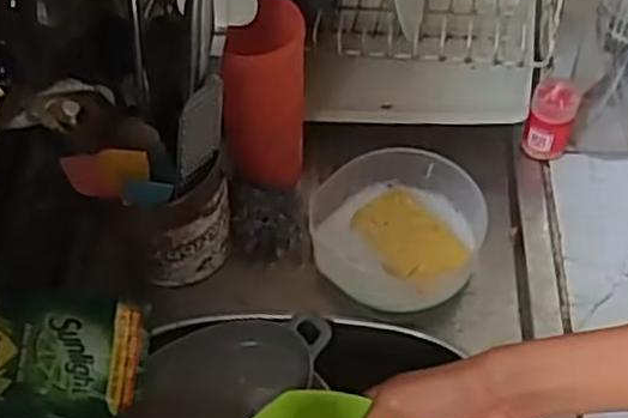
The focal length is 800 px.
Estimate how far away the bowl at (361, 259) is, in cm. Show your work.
Edge pixels: (308, 227), (488, 227)
Physical size ≈ 16.1 cm
Size in the image = 488 - 308 = 180 px
Depth = focal length · physical size / size in the image = 800 · 16.1 / 180 = 71.6 cm
